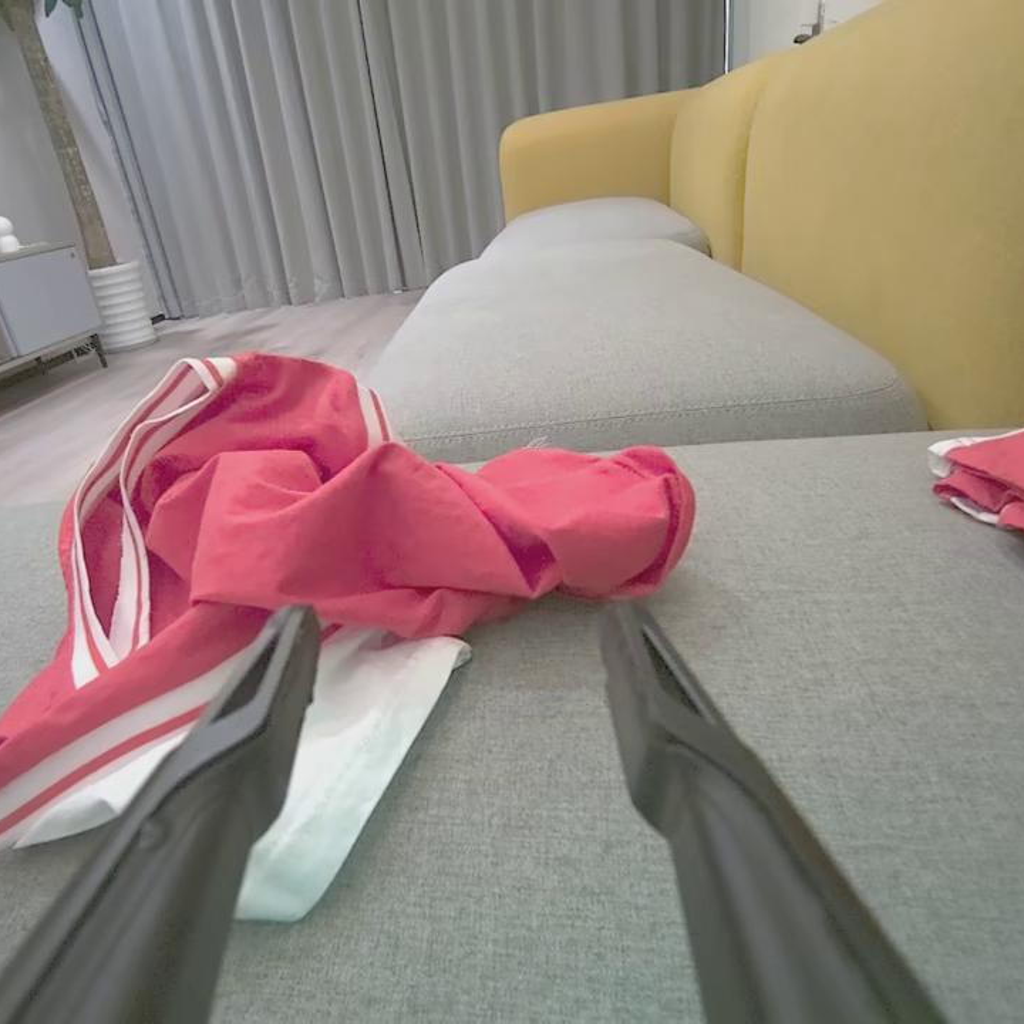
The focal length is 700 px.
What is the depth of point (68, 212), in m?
3.19
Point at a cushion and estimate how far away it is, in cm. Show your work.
Location: (598, 346)
Opposite edges: (380, 362), (838, 330)
Size in the image = √((838 - 380)² + (362 - 330)²) = 459 px
Real size ≈ 49.1 cm
Distance = focal length × real size / size in the image = 700 × 49.1 / 459 = 74.9 cm
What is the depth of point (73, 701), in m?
0.21
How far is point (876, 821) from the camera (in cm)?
18.4
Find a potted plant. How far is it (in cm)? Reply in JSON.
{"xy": [117, 282], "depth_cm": 312.0}
